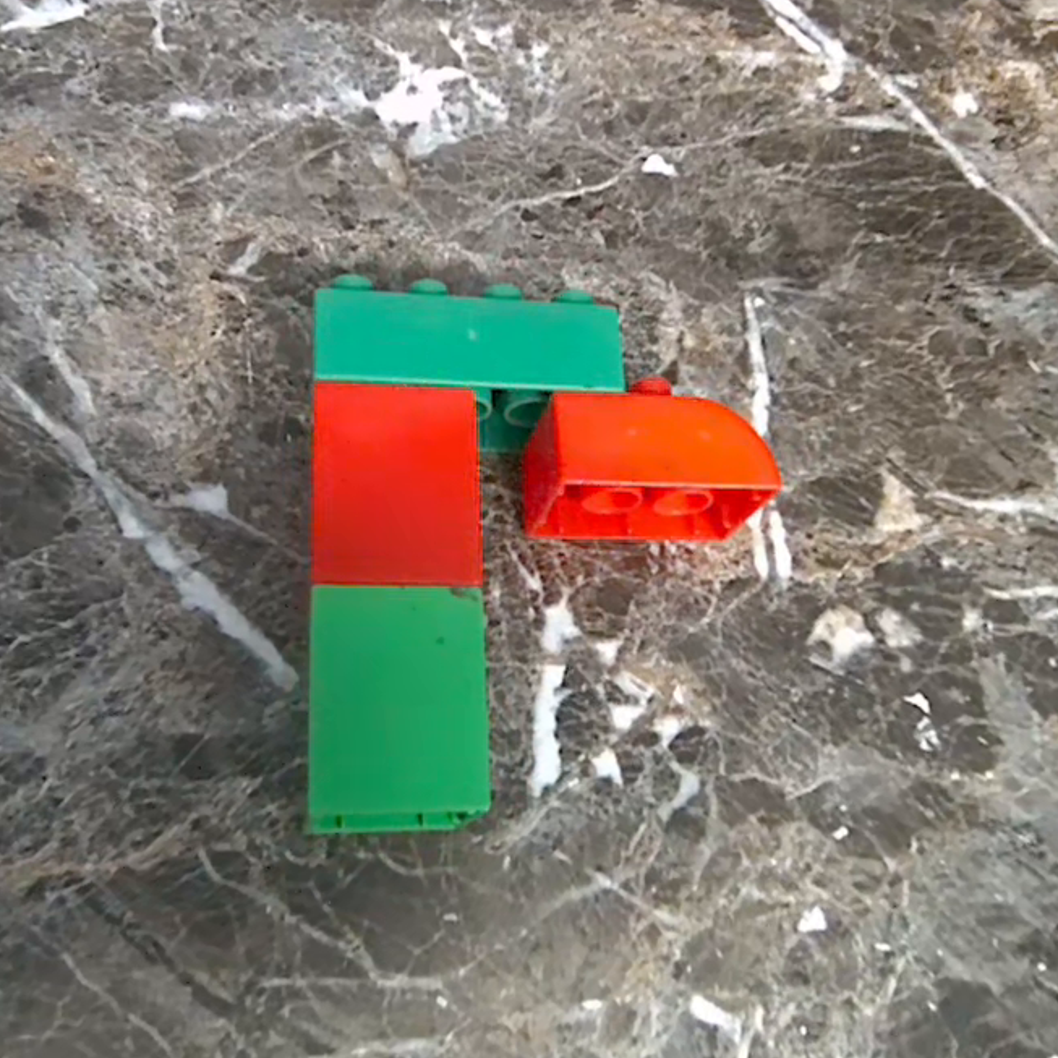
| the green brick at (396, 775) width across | 31 millimeters. |
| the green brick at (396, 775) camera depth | 188 millimeters. |
